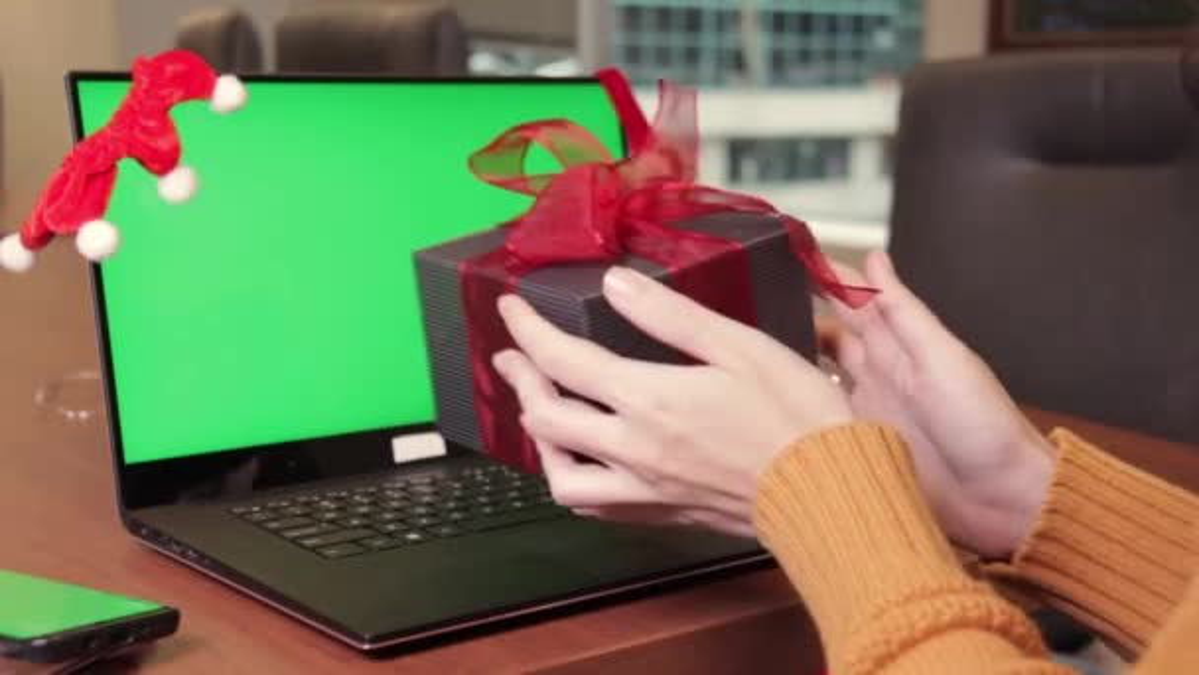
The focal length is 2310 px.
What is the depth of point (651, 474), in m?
0.960
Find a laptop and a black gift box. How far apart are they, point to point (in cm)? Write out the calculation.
Laptop: at (336, 364), depth ≈ 118.7 cm
Black gift box: at (590, 304), depth ≈ 96.0 cm
Offset in the image plane ≈ 13.5 cm
Depth offset = 118.7 - 96.0 = 22.7 cm
Total distance = √(offset in the image plane² + depth offset²) = √(13.5² + 22.7²) = 26.4 cm
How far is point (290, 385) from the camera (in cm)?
116.9
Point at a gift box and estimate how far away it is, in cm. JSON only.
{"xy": [602, 237], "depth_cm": 99.1}
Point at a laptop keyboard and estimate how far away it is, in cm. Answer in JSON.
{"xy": [405, 512], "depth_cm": 110.4}
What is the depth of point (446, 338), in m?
1.033
